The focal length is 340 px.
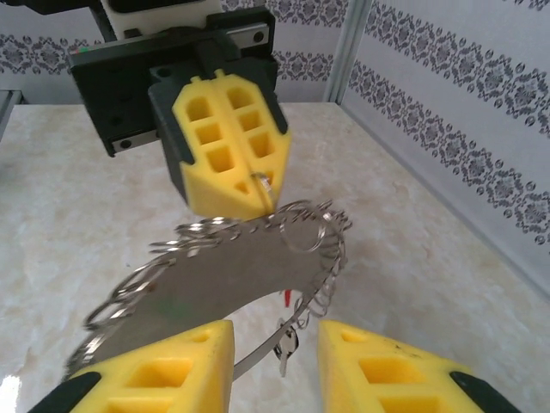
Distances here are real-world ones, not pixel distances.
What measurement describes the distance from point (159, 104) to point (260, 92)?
4.4cm

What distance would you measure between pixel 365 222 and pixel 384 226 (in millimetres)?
31

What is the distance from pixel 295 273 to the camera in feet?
0.537

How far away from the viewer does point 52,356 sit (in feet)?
1.024

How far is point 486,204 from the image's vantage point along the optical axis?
0.575 meters

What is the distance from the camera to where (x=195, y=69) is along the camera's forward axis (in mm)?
149

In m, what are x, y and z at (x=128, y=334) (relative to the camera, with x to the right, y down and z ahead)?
(-0.049, 0.042, 0.112)

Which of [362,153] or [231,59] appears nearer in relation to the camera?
[231,59]

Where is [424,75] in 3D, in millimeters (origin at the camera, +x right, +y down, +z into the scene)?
(297, -268, 668)

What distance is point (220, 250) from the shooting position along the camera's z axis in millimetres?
129

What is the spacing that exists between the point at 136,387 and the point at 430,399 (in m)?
0.052

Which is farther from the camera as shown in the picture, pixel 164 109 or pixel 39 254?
pixel 39 254

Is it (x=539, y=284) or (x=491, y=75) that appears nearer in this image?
(x=539, y=284)

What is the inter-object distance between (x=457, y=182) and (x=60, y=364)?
651 mm

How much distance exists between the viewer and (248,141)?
0.472ft

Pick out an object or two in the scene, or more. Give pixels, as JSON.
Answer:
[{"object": "keyring", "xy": [232, 271]}, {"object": "small metal key", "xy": [289, 340]}]

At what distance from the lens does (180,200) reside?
0.504 m

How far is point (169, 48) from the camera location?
0.484ft
